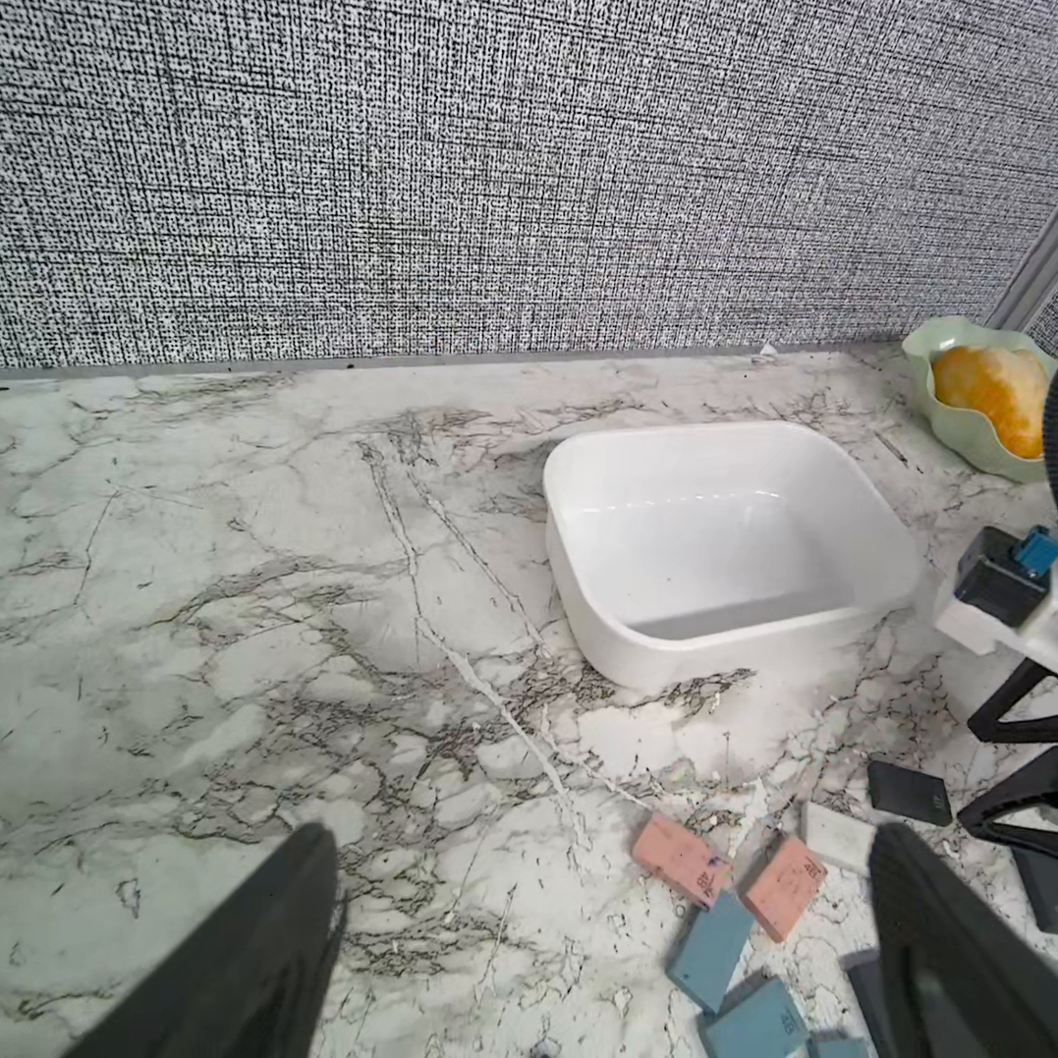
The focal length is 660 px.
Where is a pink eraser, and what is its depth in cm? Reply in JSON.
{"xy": [789, 883], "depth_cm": 33.2}
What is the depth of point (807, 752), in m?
0.390
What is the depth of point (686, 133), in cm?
55.3
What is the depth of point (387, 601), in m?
0.394
